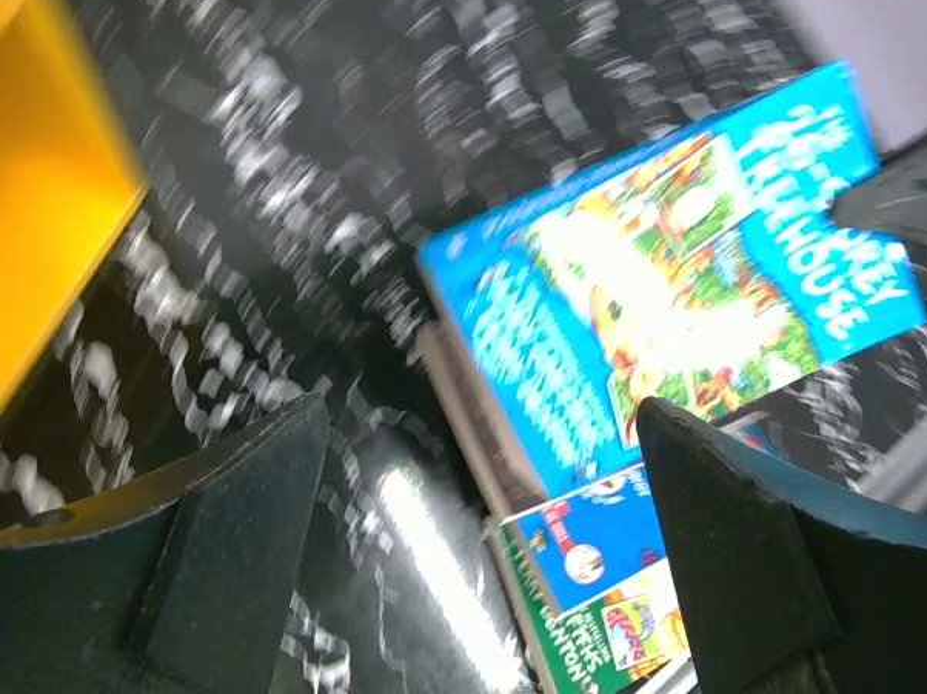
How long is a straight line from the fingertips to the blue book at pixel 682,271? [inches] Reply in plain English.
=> The separation between the fingertips and the blue book at pixel 682,271 measures 5.6 inches.
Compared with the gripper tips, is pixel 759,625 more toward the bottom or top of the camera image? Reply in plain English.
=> Pixel 759,625 is nearer the bottom of the camera image than the gripper tips.
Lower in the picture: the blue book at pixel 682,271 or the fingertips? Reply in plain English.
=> The fingertips are lower in the picture.
